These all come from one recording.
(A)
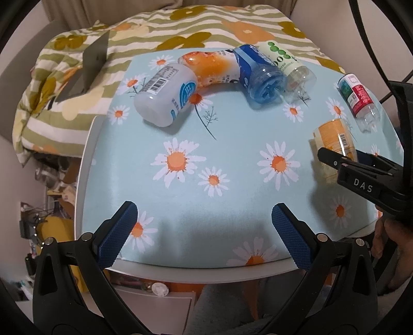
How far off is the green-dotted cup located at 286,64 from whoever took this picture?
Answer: Approximately 19.5cm.
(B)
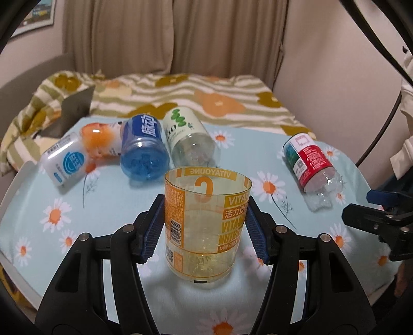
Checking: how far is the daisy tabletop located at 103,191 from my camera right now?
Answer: Approximately 18.8cm.
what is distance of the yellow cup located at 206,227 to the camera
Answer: Approximately 8.1cm.
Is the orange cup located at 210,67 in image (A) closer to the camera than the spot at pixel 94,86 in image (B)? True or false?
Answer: True.
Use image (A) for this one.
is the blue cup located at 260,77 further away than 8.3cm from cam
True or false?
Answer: True.
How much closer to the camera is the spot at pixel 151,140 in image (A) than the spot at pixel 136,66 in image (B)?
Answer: 98.0cm.
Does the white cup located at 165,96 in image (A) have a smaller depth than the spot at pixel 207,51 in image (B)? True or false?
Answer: True.
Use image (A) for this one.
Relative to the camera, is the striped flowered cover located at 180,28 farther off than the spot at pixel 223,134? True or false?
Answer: True.
